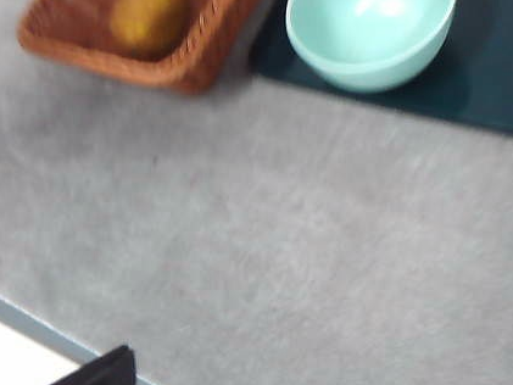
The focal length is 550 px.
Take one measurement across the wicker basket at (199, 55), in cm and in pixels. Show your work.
Physical size ≈ 19.3 cm
Edges: (21, 17), (249, 17)
Size in pixels = 249 − 21 = 228 px
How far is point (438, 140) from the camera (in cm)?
39.0
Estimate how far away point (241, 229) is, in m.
0.41
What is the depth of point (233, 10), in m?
0.44
